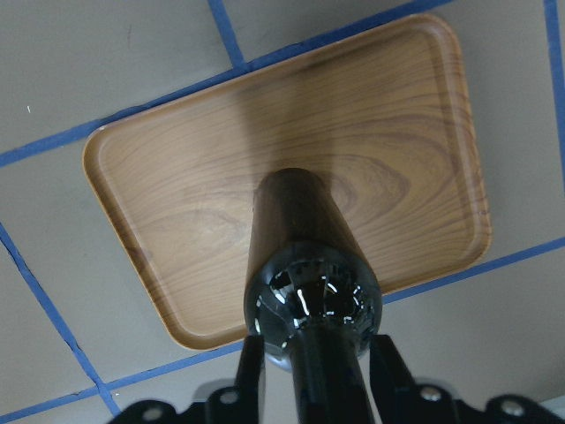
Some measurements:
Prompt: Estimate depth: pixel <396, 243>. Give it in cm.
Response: about 37.3 cm

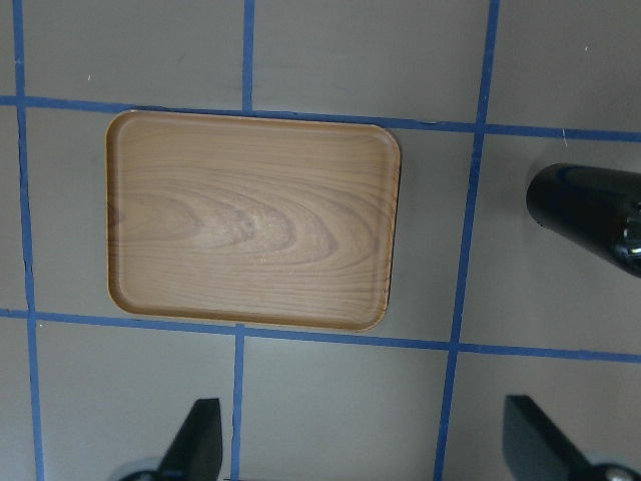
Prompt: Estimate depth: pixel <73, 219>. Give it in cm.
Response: about 51.3 cm

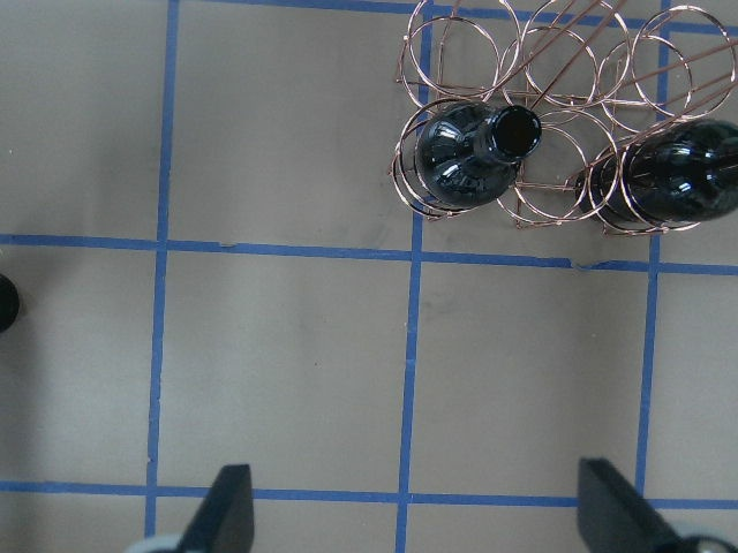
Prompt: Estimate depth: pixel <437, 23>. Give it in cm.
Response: about 51.5 cm

